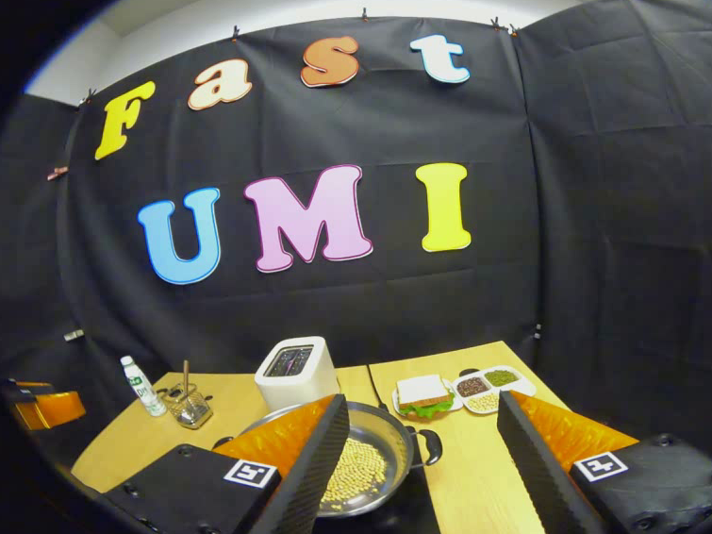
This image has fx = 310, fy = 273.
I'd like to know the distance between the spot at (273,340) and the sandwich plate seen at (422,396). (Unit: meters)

~0.600 meters

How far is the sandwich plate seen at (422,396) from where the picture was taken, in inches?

Roughly 21.9 inches.

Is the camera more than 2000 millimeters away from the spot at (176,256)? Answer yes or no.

no

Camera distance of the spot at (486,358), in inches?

Roughly 28.7 inches from the viewpoint.

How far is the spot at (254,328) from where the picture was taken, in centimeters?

Its depth is about 97.6 centimeters.

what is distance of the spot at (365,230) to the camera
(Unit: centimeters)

Around 92.4 centimeters.

